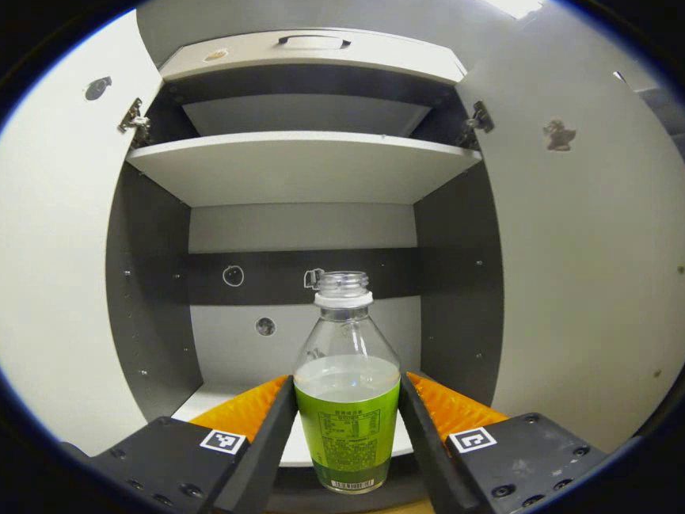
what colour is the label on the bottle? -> green
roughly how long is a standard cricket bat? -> a full-size cricket bat is a bit under a metre long.
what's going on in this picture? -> a gripper is holding an open clear bottle with a label in front of an empty cabinet with its doors swung open.
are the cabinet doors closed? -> no, they're open
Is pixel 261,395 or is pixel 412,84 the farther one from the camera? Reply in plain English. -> Out of pixel 261,395 and pixel 412,84, the one further from the camera is pixel 412,84.
